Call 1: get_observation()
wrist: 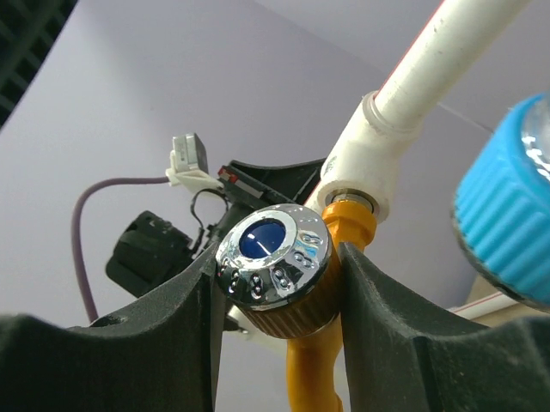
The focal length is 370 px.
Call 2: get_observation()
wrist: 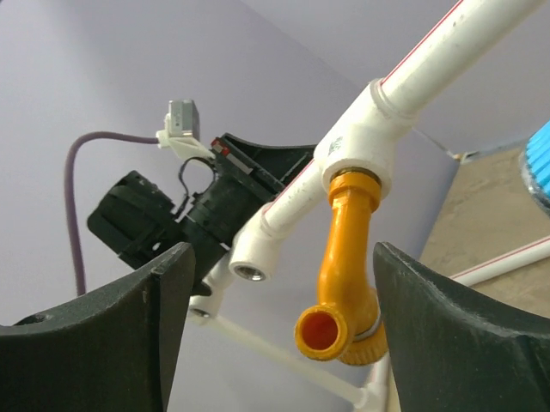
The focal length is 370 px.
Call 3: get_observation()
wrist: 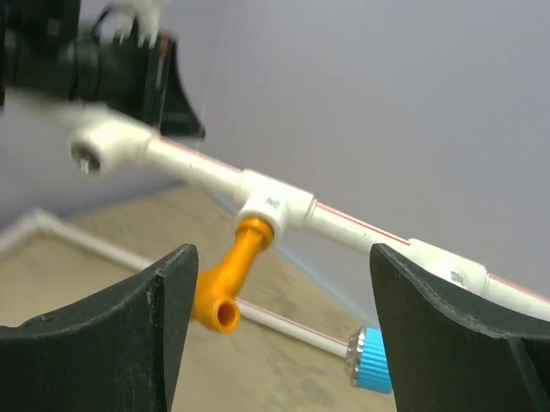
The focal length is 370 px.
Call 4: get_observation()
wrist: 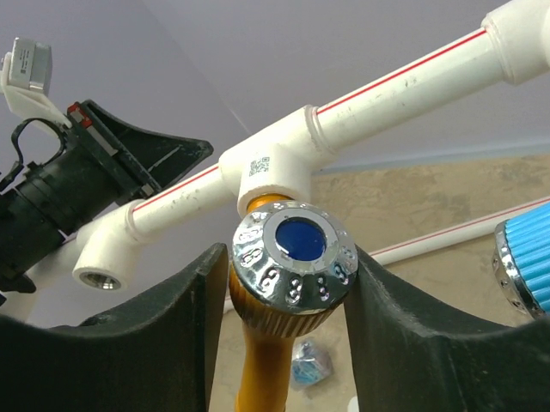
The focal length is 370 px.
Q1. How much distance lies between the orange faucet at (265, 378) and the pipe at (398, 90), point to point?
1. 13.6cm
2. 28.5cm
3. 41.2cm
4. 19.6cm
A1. 1. 13.6cm

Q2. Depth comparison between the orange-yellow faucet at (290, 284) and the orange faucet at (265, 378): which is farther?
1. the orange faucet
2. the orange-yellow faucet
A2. 1. the orange faucet

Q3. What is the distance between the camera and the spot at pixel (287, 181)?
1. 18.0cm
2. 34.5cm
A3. 1. 18.0cm

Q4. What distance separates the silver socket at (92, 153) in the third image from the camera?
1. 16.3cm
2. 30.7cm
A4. 2. 30.7cm

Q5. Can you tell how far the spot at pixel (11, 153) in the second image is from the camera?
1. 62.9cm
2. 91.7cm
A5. 1. 62.9cm

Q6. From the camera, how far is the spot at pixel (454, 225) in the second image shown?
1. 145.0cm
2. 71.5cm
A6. 2. 71.5cm

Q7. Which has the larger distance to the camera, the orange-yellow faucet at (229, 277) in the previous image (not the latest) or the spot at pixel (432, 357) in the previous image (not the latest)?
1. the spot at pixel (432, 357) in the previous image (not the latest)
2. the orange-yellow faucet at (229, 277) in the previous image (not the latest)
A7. 2. the orange-yellow faucet at (229, 277) in the previous image (not the latest)

